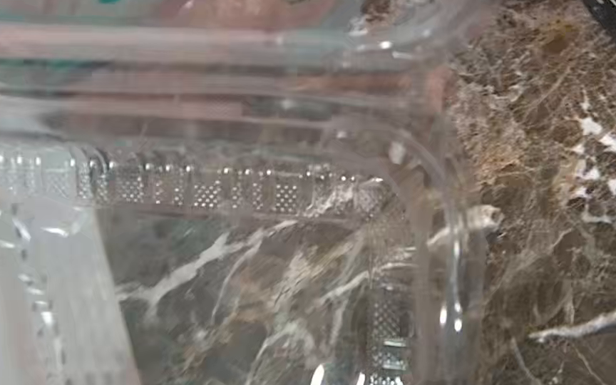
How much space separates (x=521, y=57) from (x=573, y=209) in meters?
0.080

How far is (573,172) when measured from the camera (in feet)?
0.702

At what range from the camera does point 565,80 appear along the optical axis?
0.222m

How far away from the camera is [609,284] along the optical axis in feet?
0.658

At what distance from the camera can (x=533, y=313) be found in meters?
0.214

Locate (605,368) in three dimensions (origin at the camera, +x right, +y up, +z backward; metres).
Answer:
(0.134, -0.075, -0.197)

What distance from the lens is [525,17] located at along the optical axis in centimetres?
23.5

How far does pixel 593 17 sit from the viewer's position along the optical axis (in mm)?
223

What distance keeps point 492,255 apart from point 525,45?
0.349ft

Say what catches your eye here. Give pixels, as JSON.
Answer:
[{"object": "clear container", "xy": [269, 55]}]

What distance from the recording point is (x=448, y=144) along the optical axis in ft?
0.790

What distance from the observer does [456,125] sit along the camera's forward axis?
0.243 meters

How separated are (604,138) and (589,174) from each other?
0.019 meters

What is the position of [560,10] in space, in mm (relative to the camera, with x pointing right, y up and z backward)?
(135, 91, -228)
